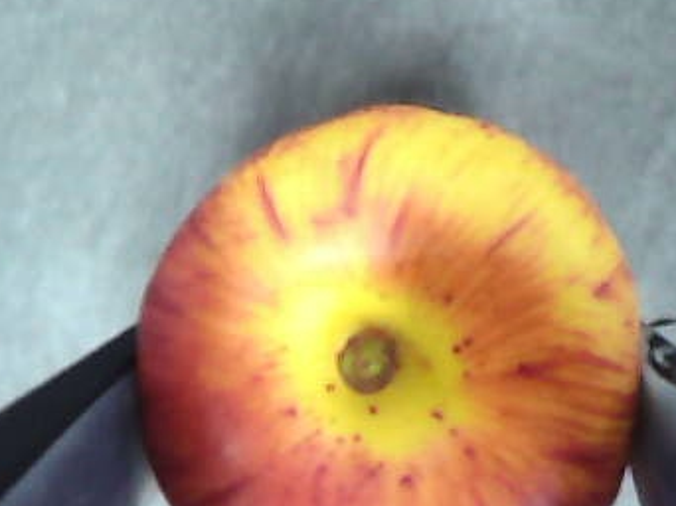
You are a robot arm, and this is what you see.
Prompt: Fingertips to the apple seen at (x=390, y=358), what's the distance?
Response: My estimate: 34 mm.

